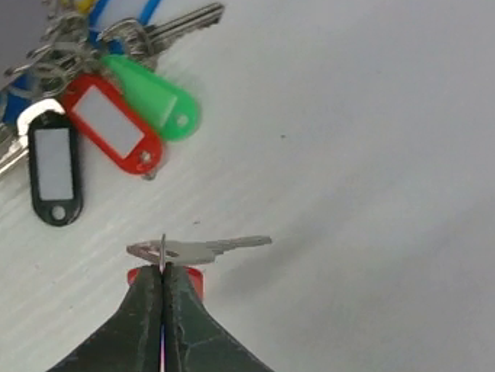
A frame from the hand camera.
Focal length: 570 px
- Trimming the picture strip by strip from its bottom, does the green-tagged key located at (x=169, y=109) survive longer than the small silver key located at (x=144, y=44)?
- No.
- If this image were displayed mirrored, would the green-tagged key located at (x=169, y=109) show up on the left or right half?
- Right.
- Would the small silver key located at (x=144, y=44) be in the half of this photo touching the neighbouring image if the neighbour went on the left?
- Yes.
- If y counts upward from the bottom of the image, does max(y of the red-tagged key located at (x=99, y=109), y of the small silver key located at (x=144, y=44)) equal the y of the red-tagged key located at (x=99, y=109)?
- No.
